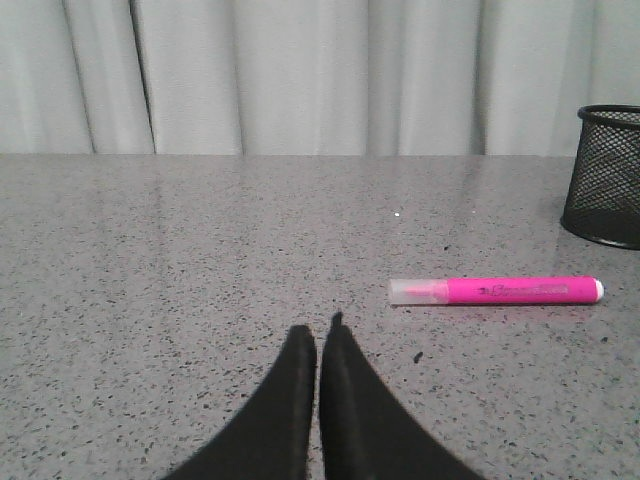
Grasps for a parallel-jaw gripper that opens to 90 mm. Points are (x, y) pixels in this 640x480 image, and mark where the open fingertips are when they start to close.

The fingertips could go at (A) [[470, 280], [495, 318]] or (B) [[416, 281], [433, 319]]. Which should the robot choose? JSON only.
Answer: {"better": "A", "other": "off_balance"}

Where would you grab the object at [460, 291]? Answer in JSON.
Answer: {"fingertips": [[476, 275], [506, 325]]}

